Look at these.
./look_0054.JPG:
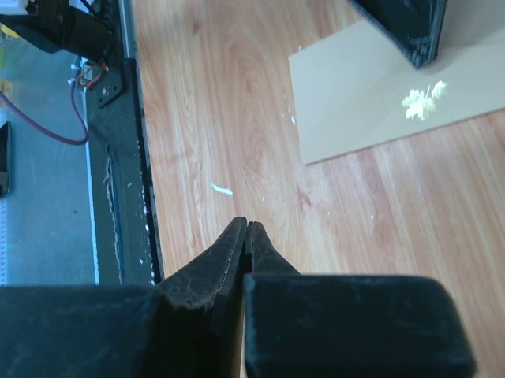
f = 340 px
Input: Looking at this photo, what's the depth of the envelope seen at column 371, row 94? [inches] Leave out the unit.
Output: 10.7
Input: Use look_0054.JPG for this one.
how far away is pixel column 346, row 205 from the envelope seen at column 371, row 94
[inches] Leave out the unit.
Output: 3.7
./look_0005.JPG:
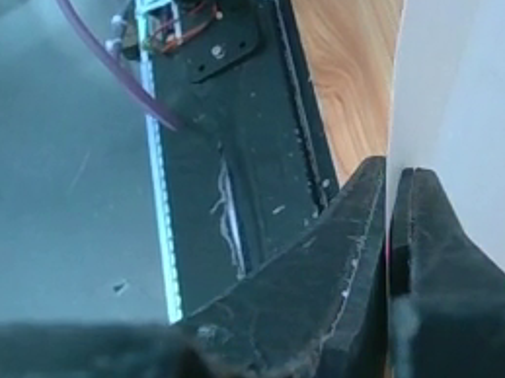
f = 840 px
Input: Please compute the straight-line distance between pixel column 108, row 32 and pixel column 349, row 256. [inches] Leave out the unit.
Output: 28.4
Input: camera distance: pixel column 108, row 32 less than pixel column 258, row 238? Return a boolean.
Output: false
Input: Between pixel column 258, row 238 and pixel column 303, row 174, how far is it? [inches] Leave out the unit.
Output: 2.1
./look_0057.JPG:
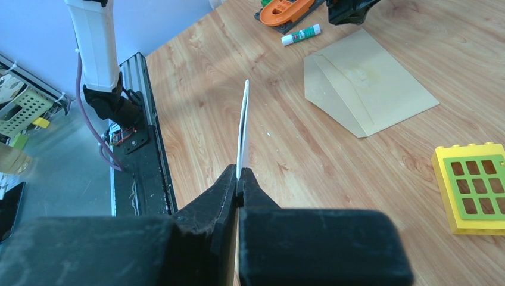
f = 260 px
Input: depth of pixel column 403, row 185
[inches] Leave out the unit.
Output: 13.3
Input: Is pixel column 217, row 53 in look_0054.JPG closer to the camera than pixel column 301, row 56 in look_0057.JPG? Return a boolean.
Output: true
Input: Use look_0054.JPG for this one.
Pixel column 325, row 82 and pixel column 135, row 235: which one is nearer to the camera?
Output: pixel column 325, row 82
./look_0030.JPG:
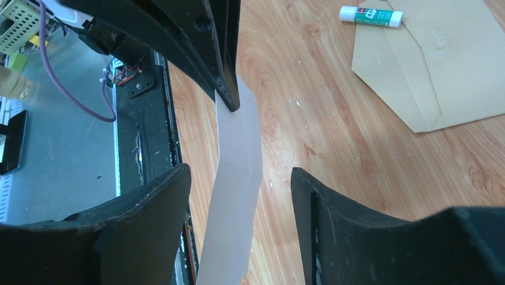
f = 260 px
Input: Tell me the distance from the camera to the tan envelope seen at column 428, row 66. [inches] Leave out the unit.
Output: 12.5
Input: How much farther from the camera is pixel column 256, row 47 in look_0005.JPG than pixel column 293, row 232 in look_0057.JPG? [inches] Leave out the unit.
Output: 25.2
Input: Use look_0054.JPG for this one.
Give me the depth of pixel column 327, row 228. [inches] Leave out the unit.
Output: 11.3
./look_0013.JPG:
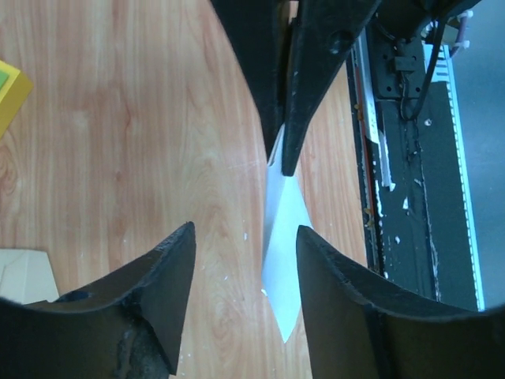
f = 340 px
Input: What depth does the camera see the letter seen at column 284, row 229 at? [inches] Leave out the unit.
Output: 7.0
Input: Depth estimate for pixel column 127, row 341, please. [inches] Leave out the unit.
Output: 2.5
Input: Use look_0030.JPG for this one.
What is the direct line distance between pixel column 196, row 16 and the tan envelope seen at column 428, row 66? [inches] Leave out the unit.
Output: 12.8
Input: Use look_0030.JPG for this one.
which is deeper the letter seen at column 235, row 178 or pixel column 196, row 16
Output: letter seen at column 235, row 178
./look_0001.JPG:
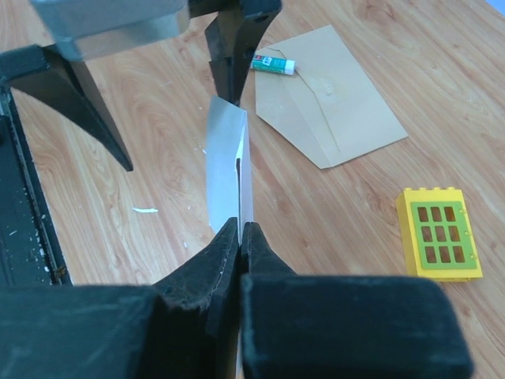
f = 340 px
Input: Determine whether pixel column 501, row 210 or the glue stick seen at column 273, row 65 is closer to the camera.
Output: pixel column 501, row 210
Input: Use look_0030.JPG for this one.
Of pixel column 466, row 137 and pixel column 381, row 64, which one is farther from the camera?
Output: pixel column 381, row 64
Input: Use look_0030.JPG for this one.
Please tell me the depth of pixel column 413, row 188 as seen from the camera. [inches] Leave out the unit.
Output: 11.4
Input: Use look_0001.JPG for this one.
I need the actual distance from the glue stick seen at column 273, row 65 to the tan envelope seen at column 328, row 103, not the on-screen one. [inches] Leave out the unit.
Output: 3.7
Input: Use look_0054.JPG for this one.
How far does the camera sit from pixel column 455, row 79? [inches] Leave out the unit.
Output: 9.3
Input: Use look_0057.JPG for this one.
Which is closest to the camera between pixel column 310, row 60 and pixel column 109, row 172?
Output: pixel column 310, row 60
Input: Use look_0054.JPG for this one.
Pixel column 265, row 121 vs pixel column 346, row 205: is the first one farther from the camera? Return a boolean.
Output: true
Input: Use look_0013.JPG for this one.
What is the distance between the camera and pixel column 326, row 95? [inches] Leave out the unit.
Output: 15.7
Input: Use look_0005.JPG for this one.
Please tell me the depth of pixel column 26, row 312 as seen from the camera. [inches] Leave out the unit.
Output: 28.2
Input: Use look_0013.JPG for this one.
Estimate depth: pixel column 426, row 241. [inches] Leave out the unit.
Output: 15.9
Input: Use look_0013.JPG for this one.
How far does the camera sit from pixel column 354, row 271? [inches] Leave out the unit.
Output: 3.7
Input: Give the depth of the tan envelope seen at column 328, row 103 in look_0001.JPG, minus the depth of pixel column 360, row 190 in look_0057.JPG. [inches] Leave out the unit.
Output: 4.1
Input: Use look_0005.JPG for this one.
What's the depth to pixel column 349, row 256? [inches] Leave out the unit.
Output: 3.9
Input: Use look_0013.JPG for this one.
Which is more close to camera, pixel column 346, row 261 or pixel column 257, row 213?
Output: pixel column 346, row 261
